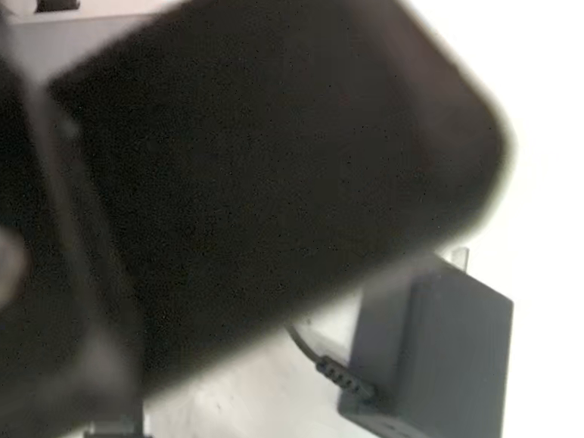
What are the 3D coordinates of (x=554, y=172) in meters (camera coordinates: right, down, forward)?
(0.111, -0.021, 0.286)

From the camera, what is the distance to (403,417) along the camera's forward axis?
0.157 metres

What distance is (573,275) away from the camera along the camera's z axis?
0.272 m

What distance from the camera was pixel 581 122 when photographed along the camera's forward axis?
0.313 meters

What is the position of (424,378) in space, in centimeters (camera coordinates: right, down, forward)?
(3.2, 4.1, 16.4)

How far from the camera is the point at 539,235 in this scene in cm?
26.5

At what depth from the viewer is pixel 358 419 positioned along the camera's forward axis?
0.560 feet

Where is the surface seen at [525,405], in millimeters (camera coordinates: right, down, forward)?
(78, 63, 230)

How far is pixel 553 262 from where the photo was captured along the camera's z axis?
266 millimetres

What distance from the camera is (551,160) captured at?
0.287m

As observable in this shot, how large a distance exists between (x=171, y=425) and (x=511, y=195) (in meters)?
0.182

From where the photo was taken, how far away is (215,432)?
5.73 inches

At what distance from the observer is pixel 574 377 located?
0.831 ft

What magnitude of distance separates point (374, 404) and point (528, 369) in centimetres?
9.9
